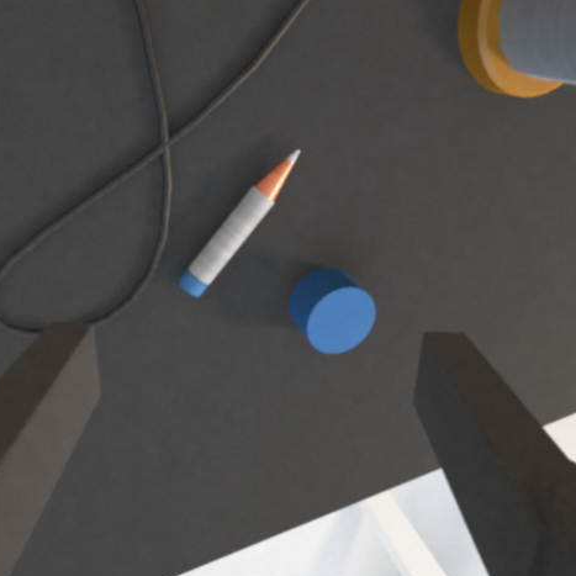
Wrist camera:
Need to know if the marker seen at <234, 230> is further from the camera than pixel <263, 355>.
No.
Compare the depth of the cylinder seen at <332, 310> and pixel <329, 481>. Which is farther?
Pixel <329, 481>, I'd say.
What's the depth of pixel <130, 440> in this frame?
34.5 cm from the camera.
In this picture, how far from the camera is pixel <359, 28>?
Depth: 28.3 cm.
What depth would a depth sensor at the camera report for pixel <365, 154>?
The camera is 31.7 cm from pixel <365, 154>.
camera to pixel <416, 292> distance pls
Looks like 37.9 cm.
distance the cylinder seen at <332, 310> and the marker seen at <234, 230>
I'd say 7.7 cm.
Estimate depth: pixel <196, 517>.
It's about 39.8 cm away.
